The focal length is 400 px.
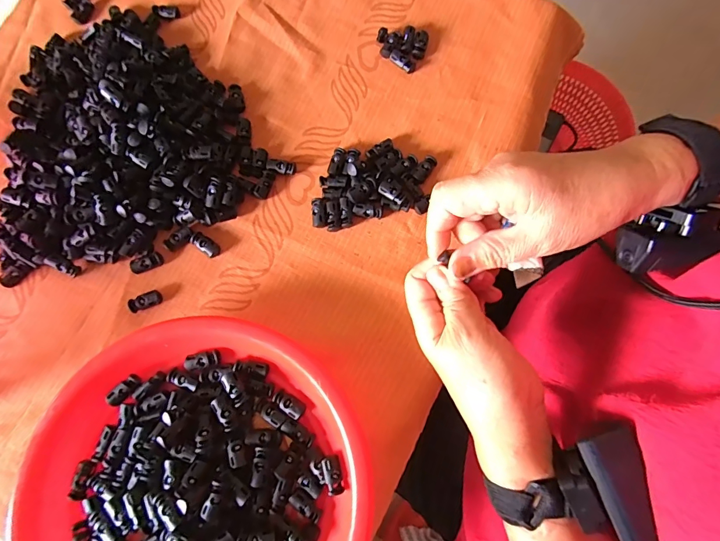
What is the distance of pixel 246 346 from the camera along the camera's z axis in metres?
0.326

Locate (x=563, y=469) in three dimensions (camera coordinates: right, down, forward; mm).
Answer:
(123, 120, 241)

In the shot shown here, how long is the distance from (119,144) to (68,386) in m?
0.208

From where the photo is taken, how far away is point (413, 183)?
37.5 cm

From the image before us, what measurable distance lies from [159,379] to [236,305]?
85 millimetres

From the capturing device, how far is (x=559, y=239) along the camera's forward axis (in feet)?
0.796

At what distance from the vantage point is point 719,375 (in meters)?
0.220

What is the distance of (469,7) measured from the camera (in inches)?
16.86

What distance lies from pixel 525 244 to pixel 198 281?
280 millimetres

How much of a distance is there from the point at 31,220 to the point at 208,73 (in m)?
0.217

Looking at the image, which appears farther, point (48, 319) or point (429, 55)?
point (429, 55)

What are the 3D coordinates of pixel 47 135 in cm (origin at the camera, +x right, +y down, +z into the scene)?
(-30.4, -13.1, 38.9)

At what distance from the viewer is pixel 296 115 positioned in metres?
0.404

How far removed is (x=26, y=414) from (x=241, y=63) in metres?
0.383

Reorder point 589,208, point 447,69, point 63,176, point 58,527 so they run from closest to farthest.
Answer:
1. point 589,208
2. point 58,527
3. point 63,176
4. point 447,69

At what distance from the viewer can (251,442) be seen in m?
0.311

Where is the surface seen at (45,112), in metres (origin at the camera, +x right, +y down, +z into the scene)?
(-0.309, -0.155, 0.391)

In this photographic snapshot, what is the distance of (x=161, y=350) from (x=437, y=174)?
292 millimetres

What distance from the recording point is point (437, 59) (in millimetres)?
411

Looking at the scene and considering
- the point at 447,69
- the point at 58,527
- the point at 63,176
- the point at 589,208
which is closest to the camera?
the point at 589,208

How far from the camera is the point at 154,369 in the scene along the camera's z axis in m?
0.330

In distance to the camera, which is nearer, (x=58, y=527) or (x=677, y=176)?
(x=677, y=176)

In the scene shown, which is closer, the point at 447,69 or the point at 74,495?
the point at 74,495
